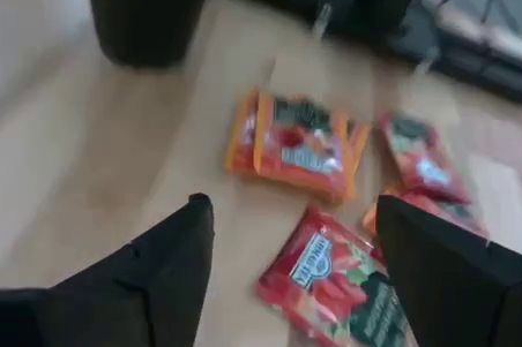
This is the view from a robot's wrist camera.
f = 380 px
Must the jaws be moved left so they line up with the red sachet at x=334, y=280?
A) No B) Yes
A) No
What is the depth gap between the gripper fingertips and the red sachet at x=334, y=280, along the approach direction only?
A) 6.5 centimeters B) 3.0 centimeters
A) 6.5 centimeters
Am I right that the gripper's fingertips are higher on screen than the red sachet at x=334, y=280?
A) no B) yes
B) yes
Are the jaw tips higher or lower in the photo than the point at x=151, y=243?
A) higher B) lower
A) higher
